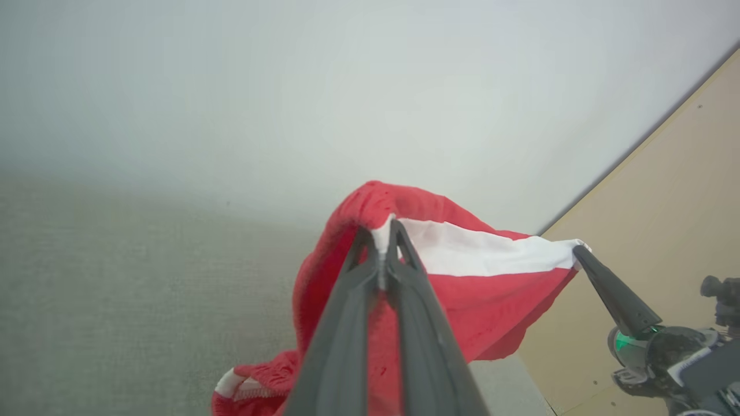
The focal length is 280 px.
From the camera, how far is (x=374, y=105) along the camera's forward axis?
554mm

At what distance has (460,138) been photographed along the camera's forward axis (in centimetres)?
70.3

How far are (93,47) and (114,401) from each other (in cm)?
41.1

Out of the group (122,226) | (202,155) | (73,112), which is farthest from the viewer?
(202,155)

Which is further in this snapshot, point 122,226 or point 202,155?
point 202,155

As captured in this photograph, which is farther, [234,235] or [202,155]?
[202,155]

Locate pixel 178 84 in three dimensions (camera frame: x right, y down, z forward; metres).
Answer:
(-0.277, -0.197, 0.390)

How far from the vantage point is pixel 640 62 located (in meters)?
0.73

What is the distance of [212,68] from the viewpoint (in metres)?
0.40

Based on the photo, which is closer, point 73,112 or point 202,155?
point 73,112

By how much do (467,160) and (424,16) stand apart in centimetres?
38.6

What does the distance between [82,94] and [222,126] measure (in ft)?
0.58

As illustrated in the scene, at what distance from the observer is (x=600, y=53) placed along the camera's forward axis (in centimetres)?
66.6

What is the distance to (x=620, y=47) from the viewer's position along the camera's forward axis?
678 mm

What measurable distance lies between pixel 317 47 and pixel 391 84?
160mm

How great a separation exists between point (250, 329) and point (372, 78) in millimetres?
464

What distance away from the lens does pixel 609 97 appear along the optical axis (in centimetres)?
79.3

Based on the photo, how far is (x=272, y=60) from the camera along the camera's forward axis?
1.401ft

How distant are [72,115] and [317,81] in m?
0.35

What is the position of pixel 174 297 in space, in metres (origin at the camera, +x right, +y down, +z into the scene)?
(-0.179, 0.071, 0.249)

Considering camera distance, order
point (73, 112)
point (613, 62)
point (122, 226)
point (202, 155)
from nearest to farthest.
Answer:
point (122, 226), point (73, 112), point (202, 155), point (613, 62)

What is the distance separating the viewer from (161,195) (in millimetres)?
473

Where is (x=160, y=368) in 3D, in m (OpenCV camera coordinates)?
(-0.157, 0.111, 0.201)
